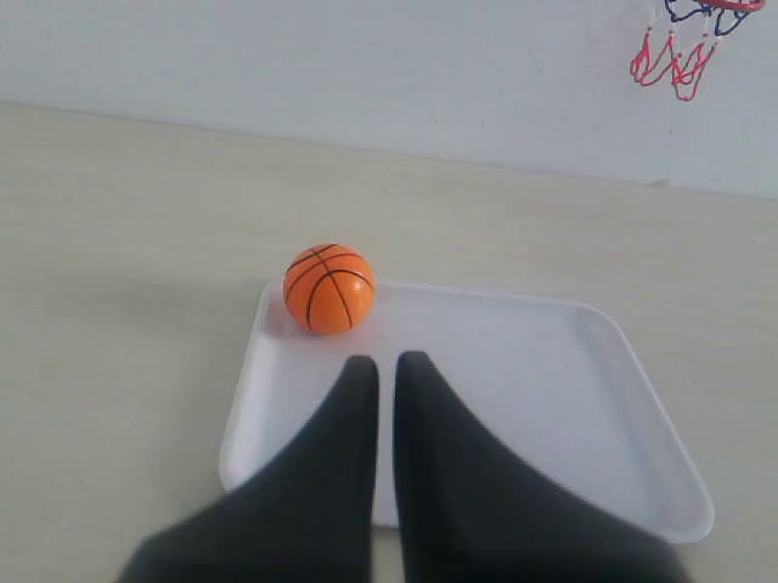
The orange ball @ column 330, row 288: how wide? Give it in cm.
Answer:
~5.8cm
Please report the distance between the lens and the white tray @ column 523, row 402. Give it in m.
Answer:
~0.377m
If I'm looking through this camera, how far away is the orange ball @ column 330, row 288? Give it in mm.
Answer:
~369mm
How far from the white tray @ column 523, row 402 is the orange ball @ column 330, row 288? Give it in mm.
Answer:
~141mm
